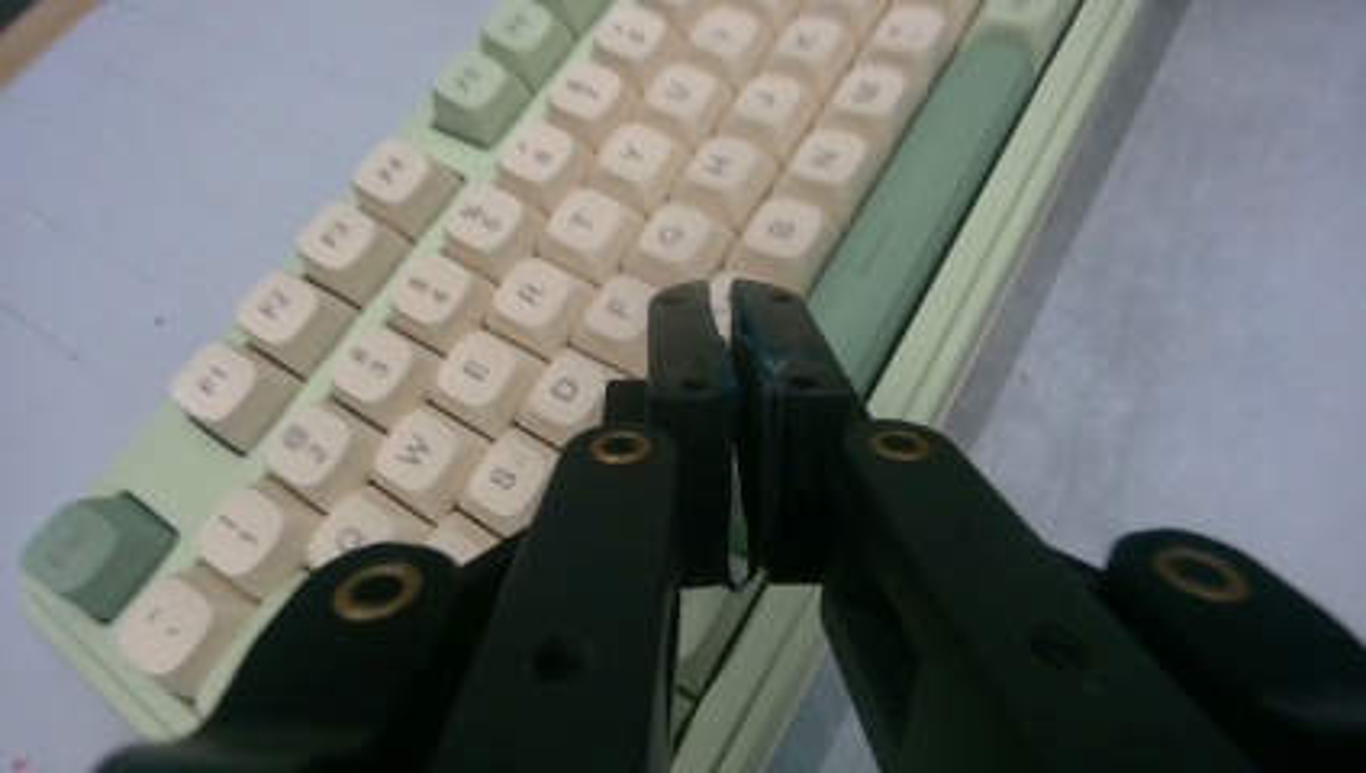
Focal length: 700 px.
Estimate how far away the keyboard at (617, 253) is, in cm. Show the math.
Physical size ≈ 23.3 cm
Endpoints: (109, 464), (1125, 44)
Apparent size = √((1125 - 109)² + (464 - 44)²) = 1099 px
Depth = focal length × physical size / apparent size = 700 × 23.3 / 1099 = 14.8 cm
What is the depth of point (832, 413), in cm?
8.2
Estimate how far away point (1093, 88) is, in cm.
14.5
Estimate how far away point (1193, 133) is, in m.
0.157
